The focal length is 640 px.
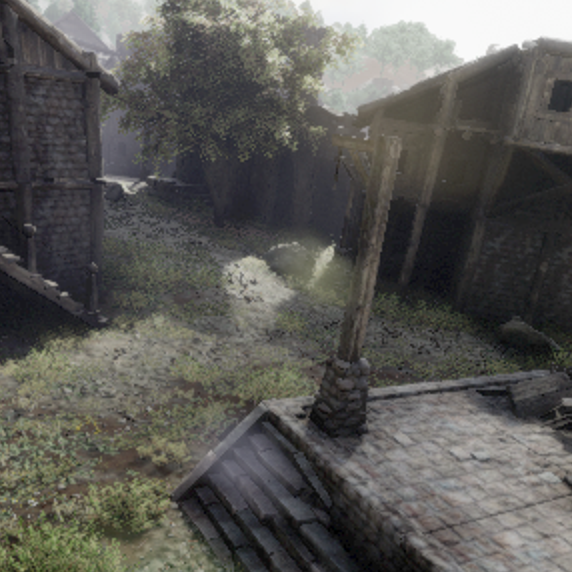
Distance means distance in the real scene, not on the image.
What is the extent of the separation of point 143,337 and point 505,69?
17.2 meters

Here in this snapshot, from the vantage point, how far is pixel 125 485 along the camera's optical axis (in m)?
10.2

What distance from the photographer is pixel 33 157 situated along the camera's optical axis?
58.7 feet

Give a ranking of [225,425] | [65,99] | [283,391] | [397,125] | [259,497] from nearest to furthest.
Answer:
[259,497], [225,425], [283,391], [65,99], [397,125]

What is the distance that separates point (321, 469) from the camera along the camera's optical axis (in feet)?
31.5

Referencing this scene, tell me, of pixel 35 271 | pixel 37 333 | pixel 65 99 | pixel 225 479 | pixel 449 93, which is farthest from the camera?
pixel 449 93

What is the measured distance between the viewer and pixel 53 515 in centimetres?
988

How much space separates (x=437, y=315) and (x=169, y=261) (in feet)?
33.8

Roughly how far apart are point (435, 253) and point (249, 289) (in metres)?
10.5

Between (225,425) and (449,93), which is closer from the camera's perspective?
(225,425)

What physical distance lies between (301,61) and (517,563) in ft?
84.5

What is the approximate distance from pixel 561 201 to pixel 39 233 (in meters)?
17.8

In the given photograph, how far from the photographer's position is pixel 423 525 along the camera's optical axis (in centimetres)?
839

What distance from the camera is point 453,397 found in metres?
12.9

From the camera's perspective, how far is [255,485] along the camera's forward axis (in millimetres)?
10231

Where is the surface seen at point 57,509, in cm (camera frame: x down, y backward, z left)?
(358, -989, 365)

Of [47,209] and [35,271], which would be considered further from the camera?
[47,209]

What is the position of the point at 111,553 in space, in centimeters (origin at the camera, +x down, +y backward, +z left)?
(384, -880, 250)

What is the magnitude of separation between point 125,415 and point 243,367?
14.1 ft

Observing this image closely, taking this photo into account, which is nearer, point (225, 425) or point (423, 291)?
point (225, 425)

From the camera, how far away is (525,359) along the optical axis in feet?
67.4

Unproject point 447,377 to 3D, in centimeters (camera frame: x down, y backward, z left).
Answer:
(270, -1836, -467)

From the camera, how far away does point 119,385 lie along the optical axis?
584 inches
